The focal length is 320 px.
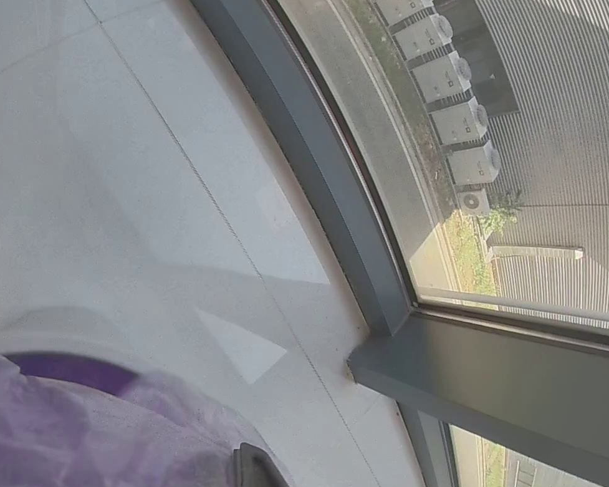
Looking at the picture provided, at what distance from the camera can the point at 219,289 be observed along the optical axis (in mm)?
417

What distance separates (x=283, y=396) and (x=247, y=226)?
27.4cm

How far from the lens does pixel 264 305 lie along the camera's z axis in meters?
0.46

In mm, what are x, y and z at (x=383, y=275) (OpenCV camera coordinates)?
(130, 51, 539)

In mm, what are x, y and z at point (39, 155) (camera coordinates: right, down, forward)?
(-289, -111, 284)

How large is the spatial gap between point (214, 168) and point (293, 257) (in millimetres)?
175

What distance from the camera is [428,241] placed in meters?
0.54

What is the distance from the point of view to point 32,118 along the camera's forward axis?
10.94 inches

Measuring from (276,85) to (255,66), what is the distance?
3.9 cm

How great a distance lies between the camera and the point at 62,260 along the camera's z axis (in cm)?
29.8

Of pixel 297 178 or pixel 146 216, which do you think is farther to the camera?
pixel 297 178

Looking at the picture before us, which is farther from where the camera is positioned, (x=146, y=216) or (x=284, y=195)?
(x=284, y=195)

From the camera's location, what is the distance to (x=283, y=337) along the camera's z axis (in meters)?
0.48

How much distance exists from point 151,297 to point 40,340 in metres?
0.14

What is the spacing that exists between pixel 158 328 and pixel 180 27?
0.41 meters

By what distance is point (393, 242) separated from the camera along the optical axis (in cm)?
55.2

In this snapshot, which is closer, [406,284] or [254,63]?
[254,63]

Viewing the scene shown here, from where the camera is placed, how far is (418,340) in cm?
50.4

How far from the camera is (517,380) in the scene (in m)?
0.35

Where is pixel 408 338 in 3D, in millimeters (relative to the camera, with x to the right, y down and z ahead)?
(174, 150, 519)

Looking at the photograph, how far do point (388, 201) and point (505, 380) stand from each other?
0.30m
